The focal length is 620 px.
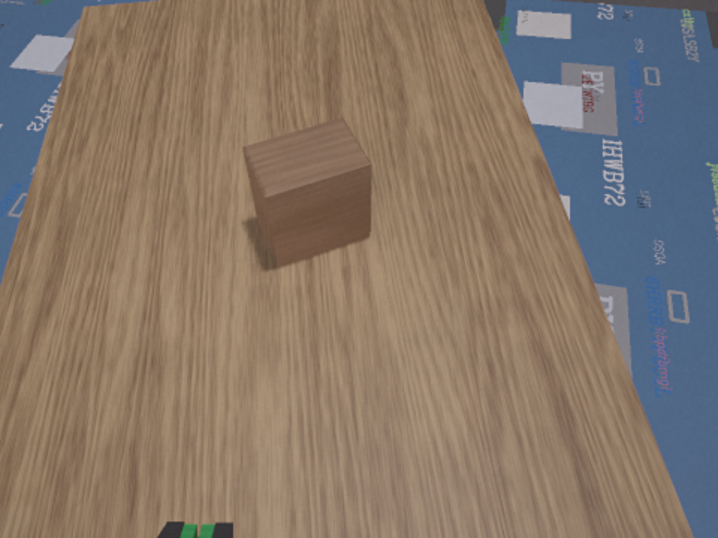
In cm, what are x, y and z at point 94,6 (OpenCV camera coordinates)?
(-23.2, -23.1, 53.0)

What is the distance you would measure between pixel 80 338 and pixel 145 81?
0.23m

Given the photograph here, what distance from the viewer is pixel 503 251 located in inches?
14.51

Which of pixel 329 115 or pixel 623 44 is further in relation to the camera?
pixel 623 44

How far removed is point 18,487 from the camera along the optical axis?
0.28 m

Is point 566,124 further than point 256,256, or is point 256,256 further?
point 566,124

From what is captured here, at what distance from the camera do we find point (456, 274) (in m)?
0.36

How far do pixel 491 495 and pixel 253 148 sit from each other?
20.9 cm

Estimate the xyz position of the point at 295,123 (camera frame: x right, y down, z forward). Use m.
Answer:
(-0.045, -0.103, 0.437)

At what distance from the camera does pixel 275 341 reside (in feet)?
1.09

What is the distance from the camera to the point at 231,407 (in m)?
0.31

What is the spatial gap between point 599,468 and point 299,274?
7.14 inches

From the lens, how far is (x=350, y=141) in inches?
13.14

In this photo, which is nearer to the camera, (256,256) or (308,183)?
(308,183)

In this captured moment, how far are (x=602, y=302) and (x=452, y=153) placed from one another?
13.7 centimetres

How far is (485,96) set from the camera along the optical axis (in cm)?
45.1

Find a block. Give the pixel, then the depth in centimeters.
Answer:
(310,190), 32.1 centimeters

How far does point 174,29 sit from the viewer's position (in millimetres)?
508
